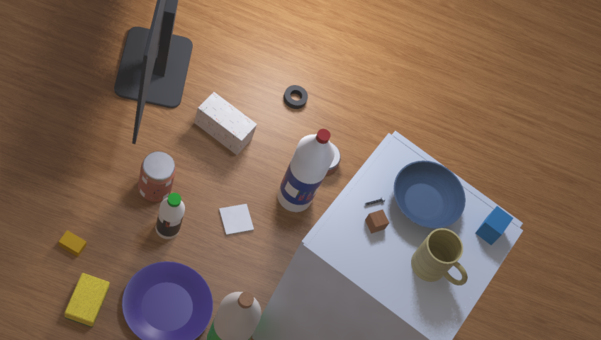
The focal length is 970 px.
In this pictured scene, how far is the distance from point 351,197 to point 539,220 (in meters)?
0.894

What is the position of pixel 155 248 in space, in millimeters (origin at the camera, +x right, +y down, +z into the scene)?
(-338, 184, 2255)

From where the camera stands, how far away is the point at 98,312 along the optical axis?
7.049ft

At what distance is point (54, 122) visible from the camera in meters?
2.351

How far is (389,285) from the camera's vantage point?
1.737 m

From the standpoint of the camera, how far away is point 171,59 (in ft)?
8.183

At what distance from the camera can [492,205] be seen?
73.35 inches

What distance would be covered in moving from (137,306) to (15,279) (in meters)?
0.275

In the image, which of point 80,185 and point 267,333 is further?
point 80,185

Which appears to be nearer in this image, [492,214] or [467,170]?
[492,214]

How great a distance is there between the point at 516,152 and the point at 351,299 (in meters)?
1.003

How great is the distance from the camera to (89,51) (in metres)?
2.465

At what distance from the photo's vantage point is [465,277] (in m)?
1.701

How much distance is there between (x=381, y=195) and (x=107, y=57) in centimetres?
97.3

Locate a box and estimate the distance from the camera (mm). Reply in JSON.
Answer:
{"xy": [225, 123], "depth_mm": 2364}

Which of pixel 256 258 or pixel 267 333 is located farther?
pixel 256 258

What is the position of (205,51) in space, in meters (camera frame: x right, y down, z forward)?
(-0.250, -0.312, 2.540)

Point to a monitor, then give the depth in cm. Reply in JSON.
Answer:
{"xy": [164, 66], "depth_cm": 242.6}

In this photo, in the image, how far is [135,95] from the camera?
7.944 feet
